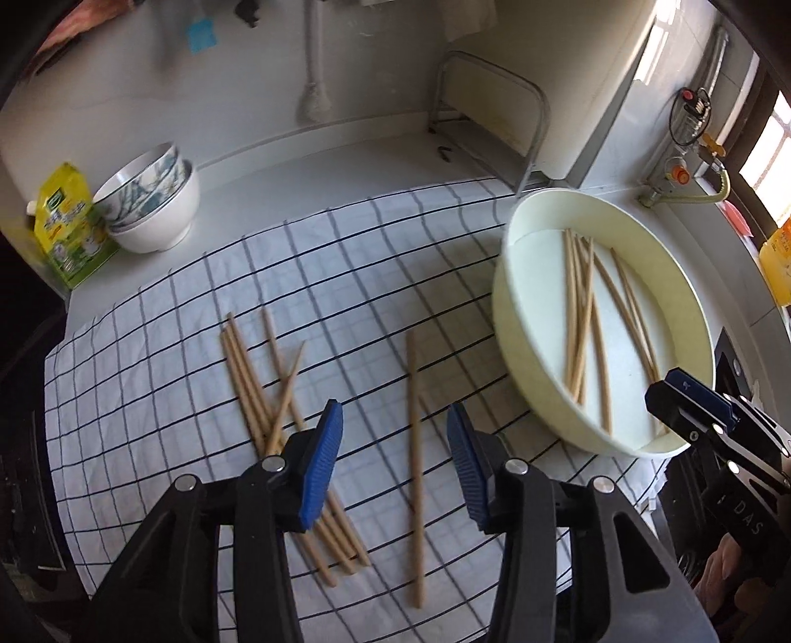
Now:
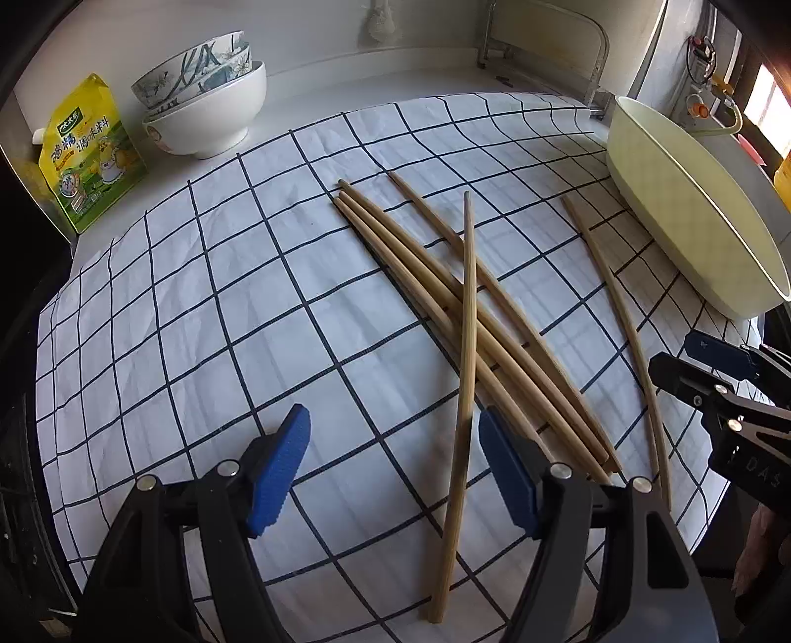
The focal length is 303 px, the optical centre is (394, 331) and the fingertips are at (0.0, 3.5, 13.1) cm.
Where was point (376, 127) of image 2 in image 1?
[268, 253]
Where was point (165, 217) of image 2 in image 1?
[126, 317]
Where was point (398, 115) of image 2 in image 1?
[287, 239]
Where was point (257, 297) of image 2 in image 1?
[172, 403]
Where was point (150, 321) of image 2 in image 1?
[118, 398]
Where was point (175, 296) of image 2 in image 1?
[132, 385]
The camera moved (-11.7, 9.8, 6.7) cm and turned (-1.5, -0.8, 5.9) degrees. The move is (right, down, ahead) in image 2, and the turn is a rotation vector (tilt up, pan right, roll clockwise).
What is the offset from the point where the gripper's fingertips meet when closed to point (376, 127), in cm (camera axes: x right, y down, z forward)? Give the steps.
In image 1: (268, 253)
Lens distortion: too large to triangulate
Depth by eye ≈ 21.3 cm
Right of the camera ≈ -1.5 cm
Down from the camera ≈ -17.2 cm
From the fingertips = (right, down, depth) - fingertips = (-1.5, -17.2, 21.3) - (0.0, 3.5, 13.1) = (-1.5, -20.7, 8.2) cm
Would closing now pinch that exact spot? no
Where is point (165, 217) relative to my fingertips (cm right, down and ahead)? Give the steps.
In image 1: (126, 317)
Lens distortion: too large to triangulate
Depth by eye ≈ 17.6 cm
Right of the camera ≈ -18.1 cm
Down from the camera ≈ -9.0 cm
From the fingertips = (right, down, depth) - fingertips = (-18.1, -9.0, 17.6) - (0.0, 3.5, 13.1) = (-18.1, -12.5, 4.5) cm
Would closing now pinch that exact spot? no
